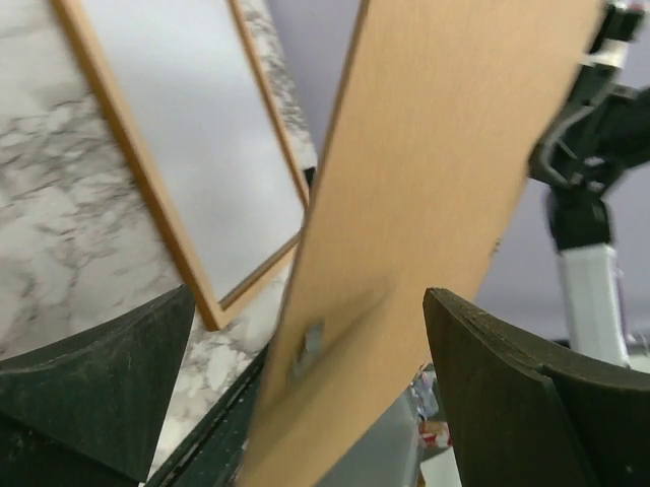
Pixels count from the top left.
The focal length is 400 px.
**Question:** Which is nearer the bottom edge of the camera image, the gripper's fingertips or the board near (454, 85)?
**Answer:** the gripper's fingertips

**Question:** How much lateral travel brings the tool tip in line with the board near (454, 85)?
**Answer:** 1.8 inches right

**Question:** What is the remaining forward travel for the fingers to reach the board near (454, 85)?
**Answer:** 1.5 inches

